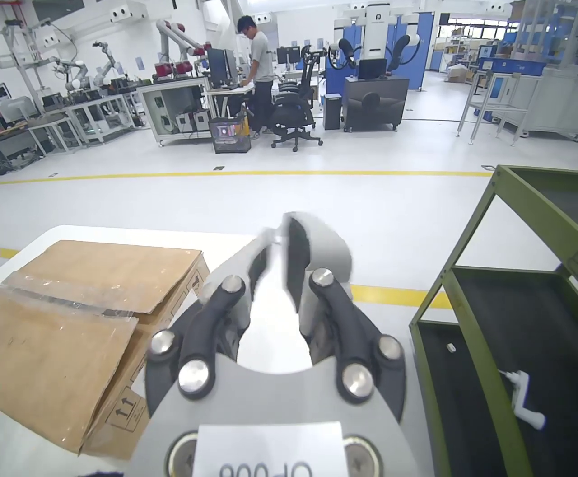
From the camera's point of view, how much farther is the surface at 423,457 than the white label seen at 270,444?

Roughly 1.9 feet farther from the camera.

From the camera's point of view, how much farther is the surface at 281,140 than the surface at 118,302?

Roughly 8.6 feet farther from the camera.

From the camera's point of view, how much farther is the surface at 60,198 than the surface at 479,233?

Roughly 3.0 feet farther from the camera.

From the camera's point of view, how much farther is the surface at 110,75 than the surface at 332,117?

Roughly 3.4 feet farther from the camera.

